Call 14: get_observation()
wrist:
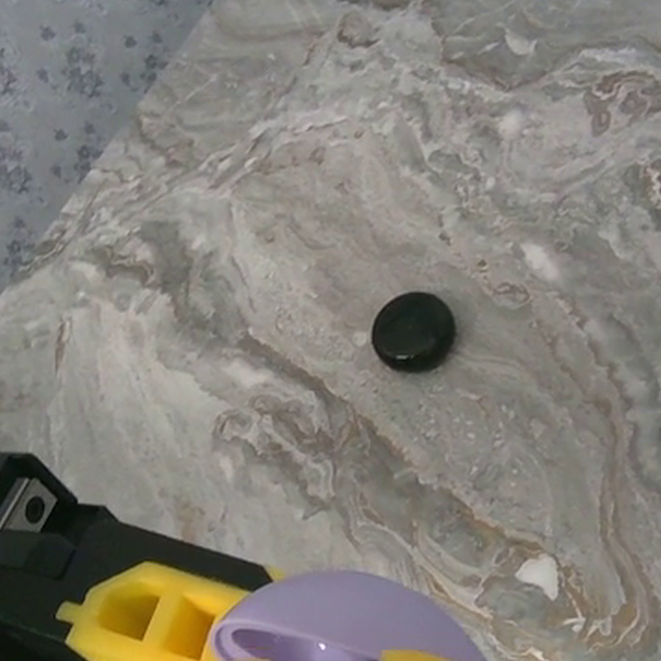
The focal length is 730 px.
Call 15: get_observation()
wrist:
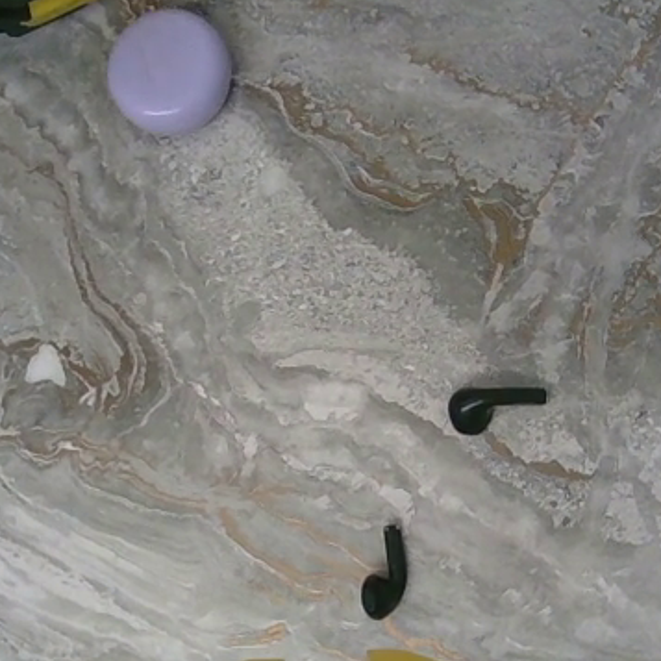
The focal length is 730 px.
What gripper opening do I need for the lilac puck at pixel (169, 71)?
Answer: Somewhere near 5.0 cm.
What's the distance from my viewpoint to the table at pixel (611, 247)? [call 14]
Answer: 39.9 cm or so.
